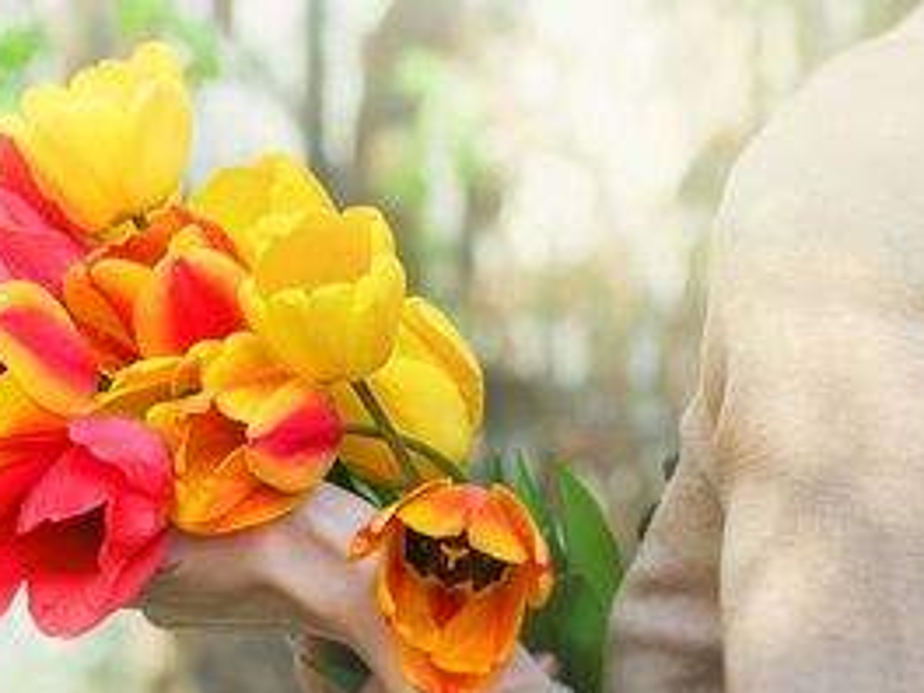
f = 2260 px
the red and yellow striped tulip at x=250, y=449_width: 6.4 centimeters
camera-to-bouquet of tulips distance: 72.3 centimeters
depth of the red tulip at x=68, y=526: 75.5 centimeters
